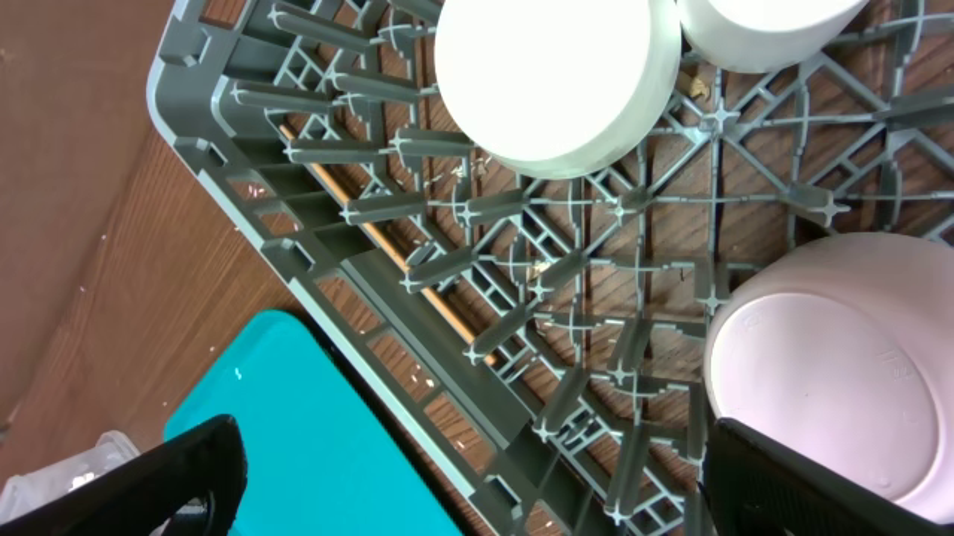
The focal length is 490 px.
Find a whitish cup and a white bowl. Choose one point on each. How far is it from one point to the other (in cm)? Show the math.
Whitish cup: at (768, 23), depth ≈ 15.3 cm
White bowl: at (544, 75), depth ≈ 20.7 cm
Gap in the image plane ≈ 6.4 cm
Depth gap = 20.7 − 15.3 = 5.4 cm
Straight-line distance = √(gap in the image plane² + depth gap²) = √(6.4² + 5.4²) = 8.4 cm
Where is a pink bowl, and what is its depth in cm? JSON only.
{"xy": [835, 374], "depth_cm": 17.6}
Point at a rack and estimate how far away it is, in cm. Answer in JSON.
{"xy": [449, 268], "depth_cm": 29.6}
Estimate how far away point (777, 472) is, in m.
0.07
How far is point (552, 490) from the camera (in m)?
0.30
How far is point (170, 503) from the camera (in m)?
0.07
